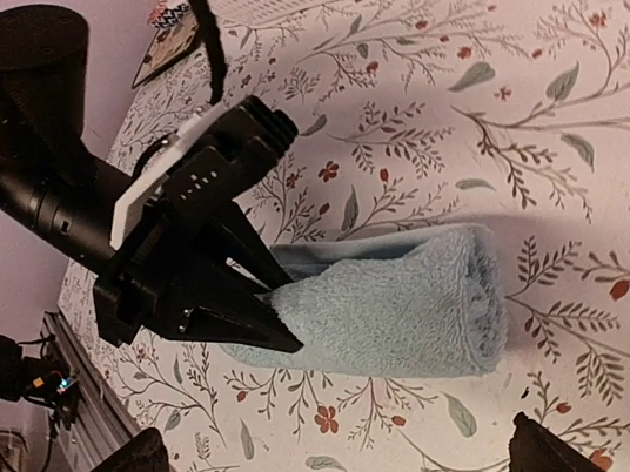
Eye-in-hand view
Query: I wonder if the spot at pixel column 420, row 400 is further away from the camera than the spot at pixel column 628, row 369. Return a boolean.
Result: True
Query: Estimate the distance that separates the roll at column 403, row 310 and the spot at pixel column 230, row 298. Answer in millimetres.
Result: 81 mm
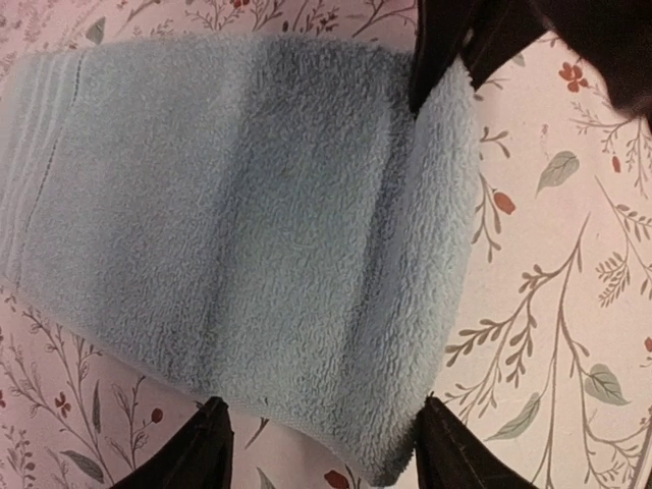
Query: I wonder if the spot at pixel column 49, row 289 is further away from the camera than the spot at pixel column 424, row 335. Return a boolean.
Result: True
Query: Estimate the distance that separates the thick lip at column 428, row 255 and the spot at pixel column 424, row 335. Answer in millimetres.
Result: 23 mm
